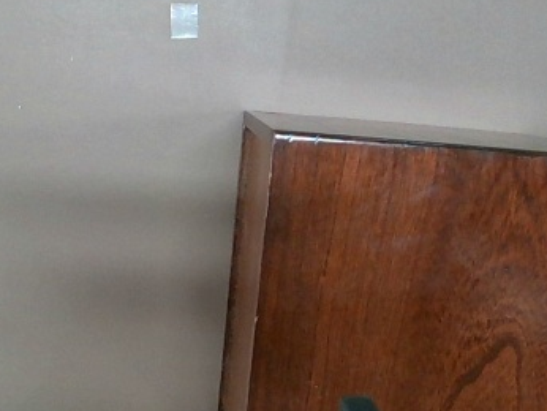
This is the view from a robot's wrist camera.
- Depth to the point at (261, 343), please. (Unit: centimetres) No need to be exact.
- 37cm.
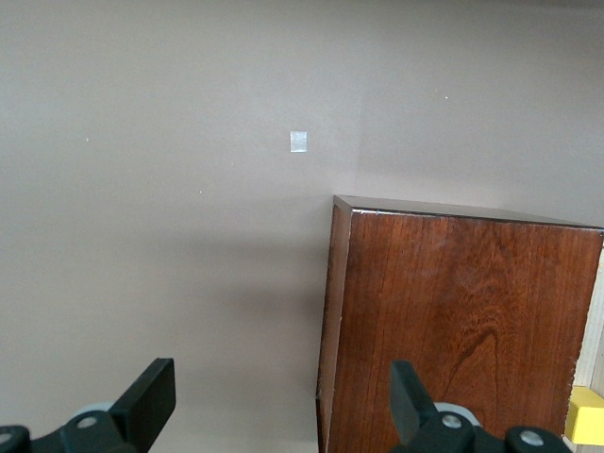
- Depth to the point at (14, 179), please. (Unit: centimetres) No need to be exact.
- 55cm.
